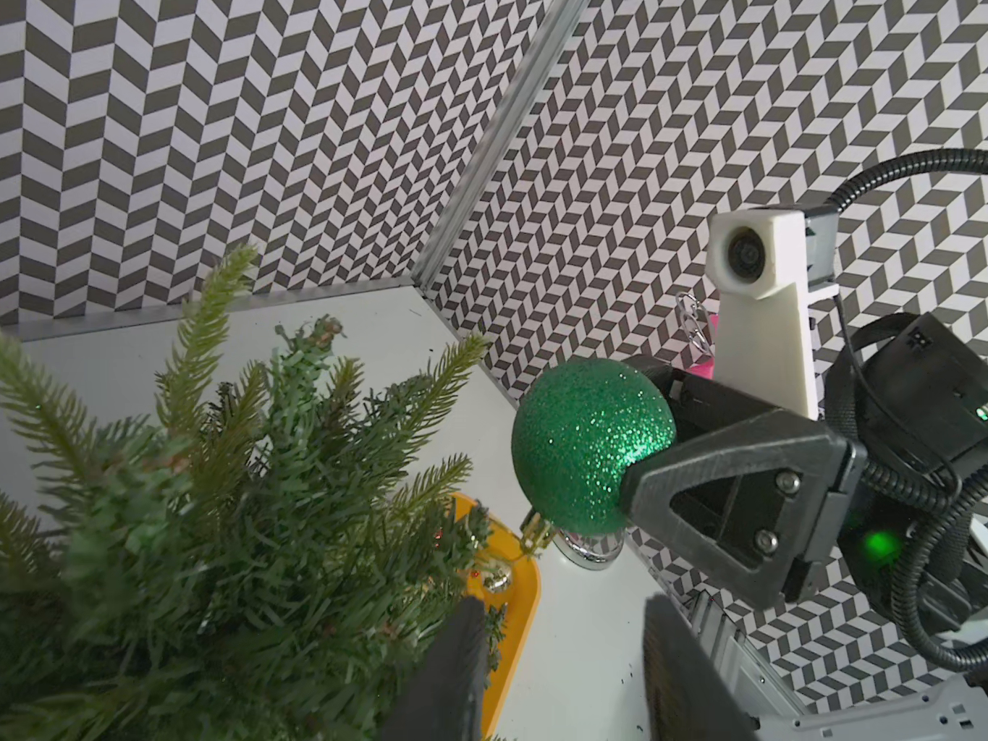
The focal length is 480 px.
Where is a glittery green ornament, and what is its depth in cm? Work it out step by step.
Position in the image: (595, 420)
Opposite edges: (520, 404), (628, 465)
Span in pixels = √((628 - 520)² + (465 - 404)²) = 124 px
Real span ≈ 4.0 cm
Depth = focal length × real span / span in pixels = 480 × 4.0 / 124 = 15.5 cm
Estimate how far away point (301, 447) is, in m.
0.141
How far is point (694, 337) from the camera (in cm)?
70.1
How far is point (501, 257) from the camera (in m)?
0.845
